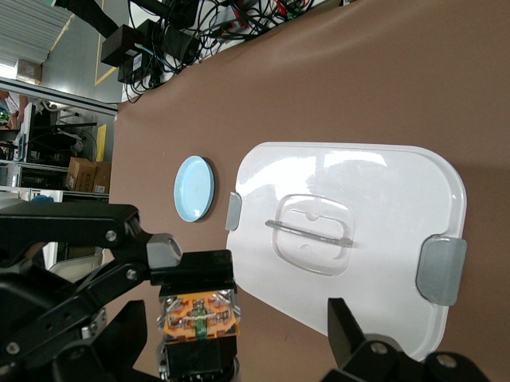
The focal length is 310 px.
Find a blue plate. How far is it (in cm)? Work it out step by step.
Pixel: (194, 190)
Opposite edges: (194, 156), (194, 220)
Apparent span = 220 - 156 = 64 px
Real span ~ 18.0 cm
Distance from the camera = focal length * real span / apparent span = 310 * 18.0 / 64 = 87.2 cm
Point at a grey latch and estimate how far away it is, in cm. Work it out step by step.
Pixel: (443, 252)
Opposite edges: (433, 303), (446, 236)
Apparent span = sqrt((446 - 433)**2 + (303 - 236)**2) = 68 px
Real span ~ 6.4 cm
Distance from the camera = focal length * real span / apparent span = 310 * 6.4 / 68 = 29.2 cm
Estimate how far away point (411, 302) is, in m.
0.307
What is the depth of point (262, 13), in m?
0.714
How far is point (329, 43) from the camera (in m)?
0.594
